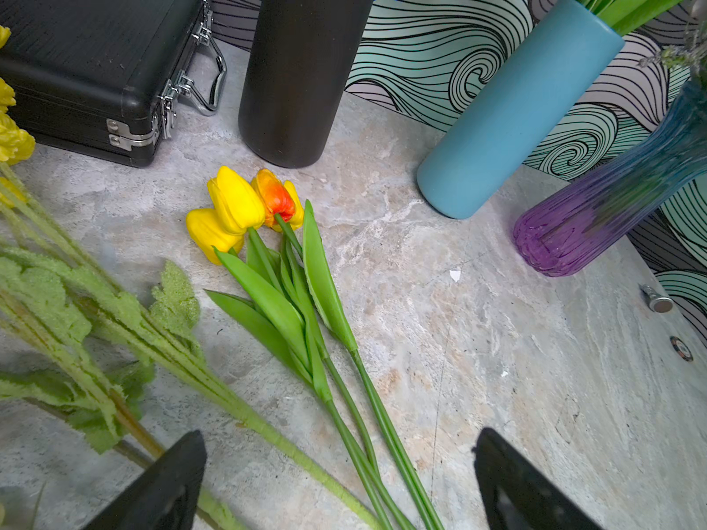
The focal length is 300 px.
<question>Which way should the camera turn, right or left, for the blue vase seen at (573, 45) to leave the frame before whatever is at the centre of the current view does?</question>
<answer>left</answer>
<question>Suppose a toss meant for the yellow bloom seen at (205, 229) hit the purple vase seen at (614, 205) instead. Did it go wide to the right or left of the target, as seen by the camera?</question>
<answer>right</answer>
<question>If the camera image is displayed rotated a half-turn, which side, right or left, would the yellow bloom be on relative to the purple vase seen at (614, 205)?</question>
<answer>right</answer>
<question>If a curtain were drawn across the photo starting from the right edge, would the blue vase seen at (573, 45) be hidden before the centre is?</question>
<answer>yes</answer>
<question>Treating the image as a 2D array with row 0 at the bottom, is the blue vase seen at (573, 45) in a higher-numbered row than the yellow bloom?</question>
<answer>yes</answer>
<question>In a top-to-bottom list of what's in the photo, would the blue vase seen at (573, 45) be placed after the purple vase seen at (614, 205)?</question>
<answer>no</answer>
